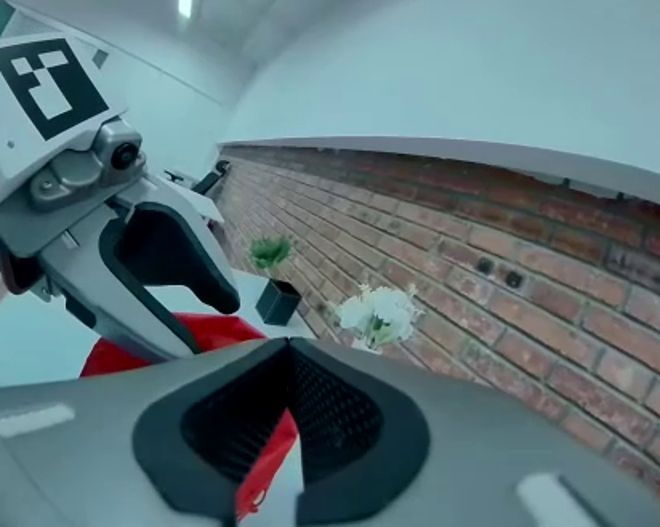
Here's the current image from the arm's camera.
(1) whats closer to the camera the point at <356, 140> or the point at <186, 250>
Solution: the point at <186, 250>
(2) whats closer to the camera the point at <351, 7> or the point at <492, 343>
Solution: the point at <492, 343>
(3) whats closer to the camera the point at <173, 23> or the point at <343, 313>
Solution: the point at <343, 313>
